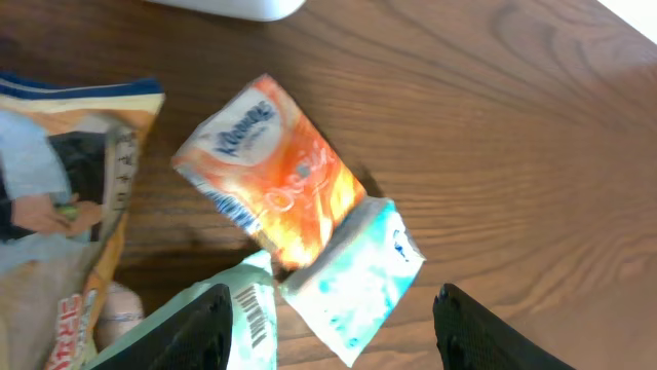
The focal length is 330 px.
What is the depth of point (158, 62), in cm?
14.3
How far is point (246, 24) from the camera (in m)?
0.17
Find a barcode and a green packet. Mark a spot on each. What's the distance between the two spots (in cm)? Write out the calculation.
Barcode: at (247, 299), depth ≈ 13.8 cm
Green packet: at (247, 279), depth ≈ 14.7 cm
Gap across the image ≈ 0.7 cm
Depth gap = 14.7 - 13.8 = 0.9 cm
Total distance = √(gap across the image² + depth gap²) = √(0.7² + 0.9²) = 1.1 cm
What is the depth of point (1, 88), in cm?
8.9
